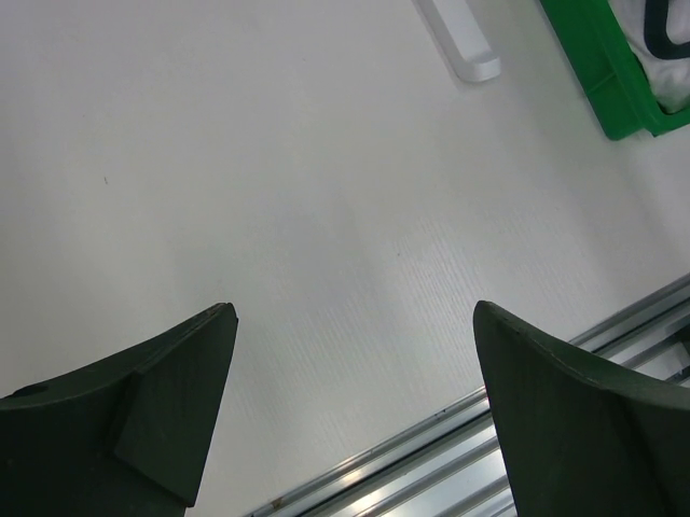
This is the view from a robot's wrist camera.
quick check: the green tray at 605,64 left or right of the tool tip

Right

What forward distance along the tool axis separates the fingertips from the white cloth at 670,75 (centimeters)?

27.8 cm

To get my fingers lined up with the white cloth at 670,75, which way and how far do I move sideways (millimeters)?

Right by 275 mm

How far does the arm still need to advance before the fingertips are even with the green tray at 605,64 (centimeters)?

27.3 cm

